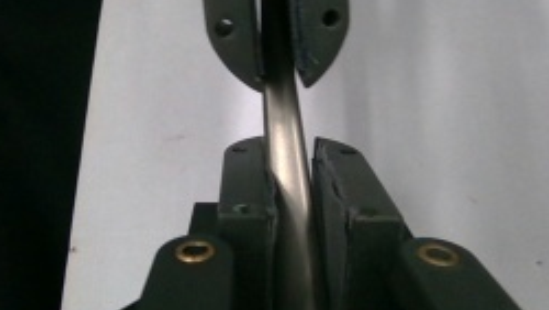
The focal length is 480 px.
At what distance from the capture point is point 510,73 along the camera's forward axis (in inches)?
5.98

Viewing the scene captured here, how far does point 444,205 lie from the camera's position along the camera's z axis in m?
0.138

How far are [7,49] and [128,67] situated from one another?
4.27 inches

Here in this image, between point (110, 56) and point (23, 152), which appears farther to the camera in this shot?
point (23, 152)

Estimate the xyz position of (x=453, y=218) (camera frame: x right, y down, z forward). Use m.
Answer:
(0.049, 0.018, 0.137)

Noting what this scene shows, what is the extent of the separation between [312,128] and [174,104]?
1.77 inches

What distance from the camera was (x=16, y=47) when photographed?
0.226 m

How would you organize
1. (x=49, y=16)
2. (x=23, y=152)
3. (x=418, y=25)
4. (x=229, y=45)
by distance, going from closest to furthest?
(x=229, y=45), (x=418, y=25), (x=23, y=152), (x=49, y=16)

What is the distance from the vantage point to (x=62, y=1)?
0.238 m

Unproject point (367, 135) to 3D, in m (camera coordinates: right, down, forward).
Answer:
(0.028, -0.006, 0.146)

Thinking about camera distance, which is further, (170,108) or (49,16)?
(49,16)

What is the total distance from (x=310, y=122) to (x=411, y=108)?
31 millimetres

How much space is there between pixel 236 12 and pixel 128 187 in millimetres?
84

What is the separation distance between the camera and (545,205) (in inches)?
5.40

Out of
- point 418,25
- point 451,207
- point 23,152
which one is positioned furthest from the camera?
point 23,152

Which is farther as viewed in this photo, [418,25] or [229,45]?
[418,25]

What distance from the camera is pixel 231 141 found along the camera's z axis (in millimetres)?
147

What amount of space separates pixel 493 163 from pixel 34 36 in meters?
0.212

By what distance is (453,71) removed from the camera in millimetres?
153

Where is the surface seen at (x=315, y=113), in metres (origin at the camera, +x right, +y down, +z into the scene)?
(0.012, -0.013, 0.150)

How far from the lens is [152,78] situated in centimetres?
15.6

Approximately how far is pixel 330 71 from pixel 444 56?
36mm

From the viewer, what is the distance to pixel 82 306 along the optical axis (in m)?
0.131
